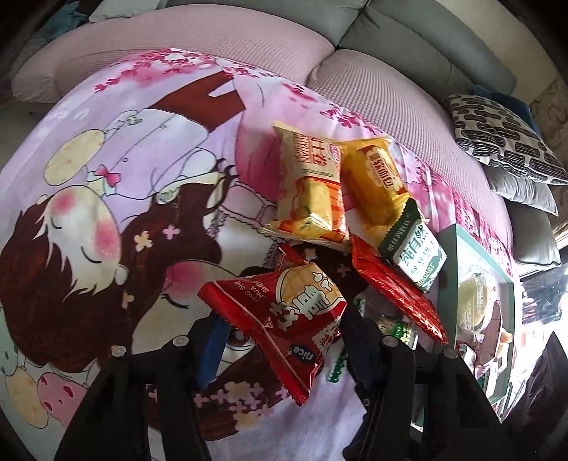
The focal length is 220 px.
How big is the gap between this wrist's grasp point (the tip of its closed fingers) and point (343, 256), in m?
0.066

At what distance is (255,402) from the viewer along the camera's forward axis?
0.372ft

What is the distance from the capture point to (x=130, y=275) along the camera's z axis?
11.6 centimetres

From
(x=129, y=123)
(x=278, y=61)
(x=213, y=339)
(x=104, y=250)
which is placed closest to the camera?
(x=213, y=339)

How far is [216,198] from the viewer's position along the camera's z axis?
0.148 metres

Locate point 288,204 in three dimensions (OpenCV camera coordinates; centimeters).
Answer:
(0.4, -2.6, 14.1)

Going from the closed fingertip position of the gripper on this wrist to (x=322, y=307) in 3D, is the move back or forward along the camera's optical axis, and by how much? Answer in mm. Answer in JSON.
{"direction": "back", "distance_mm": 37}

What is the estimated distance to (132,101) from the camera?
0.479 ft

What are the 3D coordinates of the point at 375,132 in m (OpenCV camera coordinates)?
(0.129, -0.156, 0.256)

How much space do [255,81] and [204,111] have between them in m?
0.100

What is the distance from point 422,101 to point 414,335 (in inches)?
22.98

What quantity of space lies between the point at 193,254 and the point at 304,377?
0.099 m

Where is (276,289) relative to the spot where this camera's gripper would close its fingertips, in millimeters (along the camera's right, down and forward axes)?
(-3, -15, -34)

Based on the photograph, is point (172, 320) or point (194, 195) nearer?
point (172, 320)

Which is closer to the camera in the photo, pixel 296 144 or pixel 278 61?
pixel 296 144

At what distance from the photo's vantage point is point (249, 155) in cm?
16.7

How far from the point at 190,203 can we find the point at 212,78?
0.575 feet

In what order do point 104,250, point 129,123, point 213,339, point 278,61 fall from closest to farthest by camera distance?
point 213,339 < point 104,250 < point 129,123 < point 278,61

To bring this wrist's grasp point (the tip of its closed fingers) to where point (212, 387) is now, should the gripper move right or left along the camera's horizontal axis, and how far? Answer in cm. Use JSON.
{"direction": "left", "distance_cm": 4.4}

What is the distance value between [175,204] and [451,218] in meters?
0.342

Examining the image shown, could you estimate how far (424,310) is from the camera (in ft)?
0.467

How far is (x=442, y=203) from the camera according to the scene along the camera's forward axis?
10.05 inches

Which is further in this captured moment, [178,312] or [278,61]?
[278,61]

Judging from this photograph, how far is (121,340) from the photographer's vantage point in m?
0.100

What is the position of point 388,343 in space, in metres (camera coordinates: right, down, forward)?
(0.042, 0.040, 0.074)

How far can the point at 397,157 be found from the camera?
25.1 centimetres

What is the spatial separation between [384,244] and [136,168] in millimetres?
201
